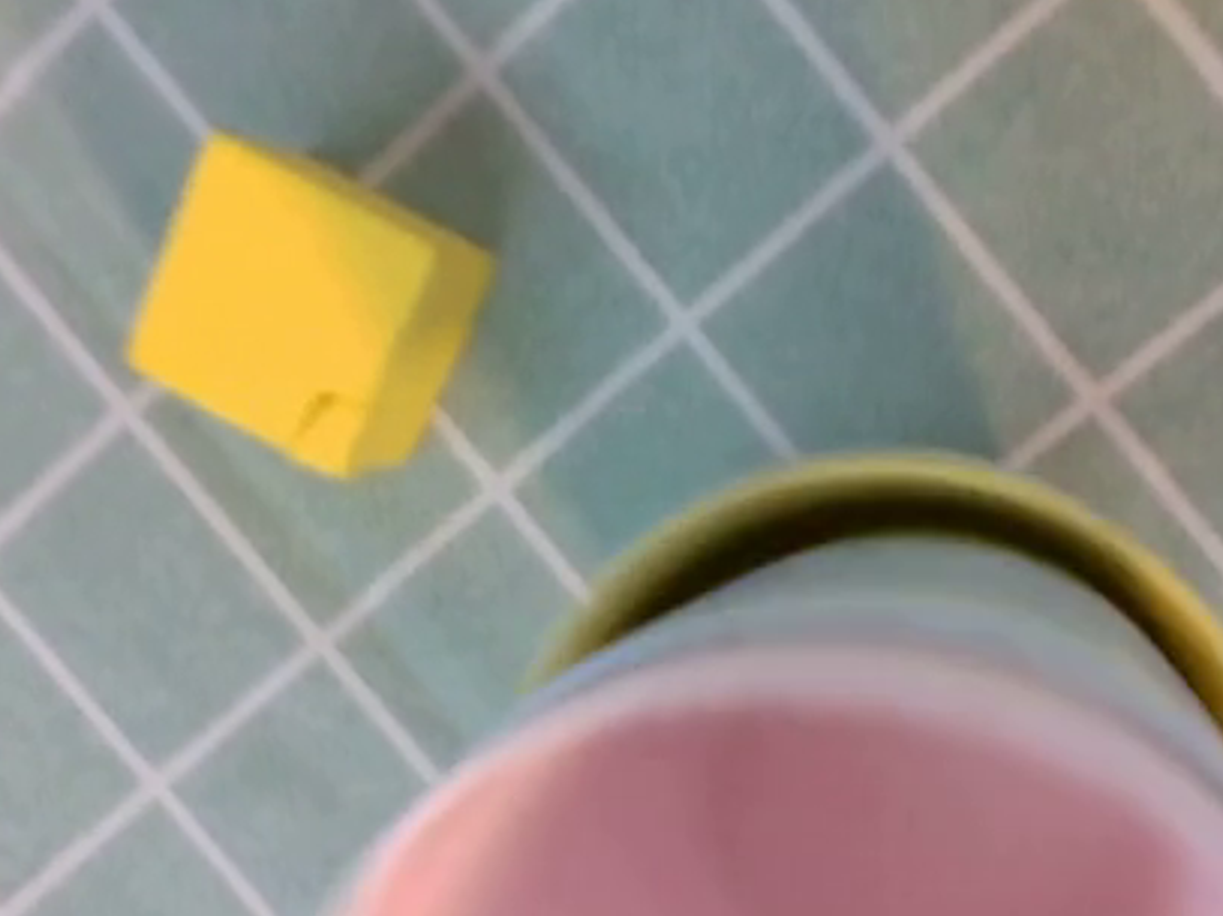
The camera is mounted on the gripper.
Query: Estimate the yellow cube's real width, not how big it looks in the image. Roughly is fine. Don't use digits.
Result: Five centimetres
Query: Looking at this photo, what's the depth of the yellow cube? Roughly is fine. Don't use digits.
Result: Twenty-seven centimetres
